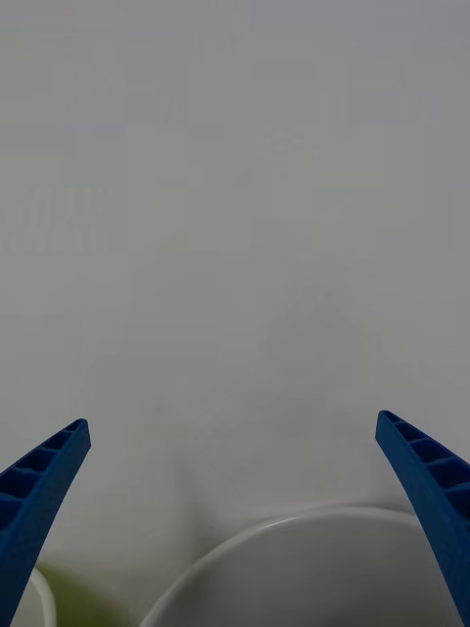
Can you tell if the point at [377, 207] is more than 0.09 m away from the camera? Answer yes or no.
Yes
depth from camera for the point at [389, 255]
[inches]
Close to 6.6 in.
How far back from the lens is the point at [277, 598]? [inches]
I'd estimate 8.6 in.
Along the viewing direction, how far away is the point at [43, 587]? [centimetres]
23.2 cm or so.
